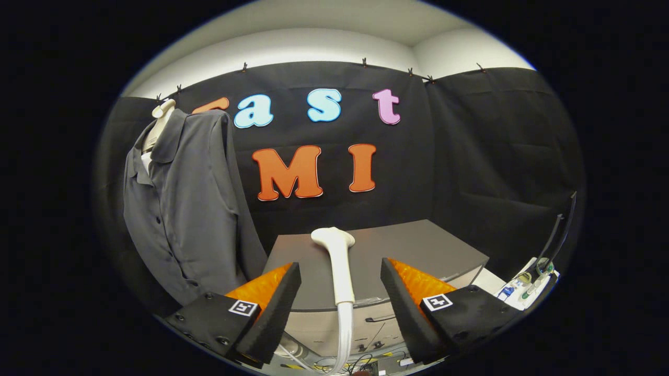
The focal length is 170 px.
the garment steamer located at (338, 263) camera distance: 33.7cm
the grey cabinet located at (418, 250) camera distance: 40.8cm
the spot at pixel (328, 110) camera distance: 89.5cm
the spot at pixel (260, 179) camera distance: 92.0cm
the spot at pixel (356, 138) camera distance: 97.6cm
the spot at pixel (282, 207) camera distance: 99.1cm
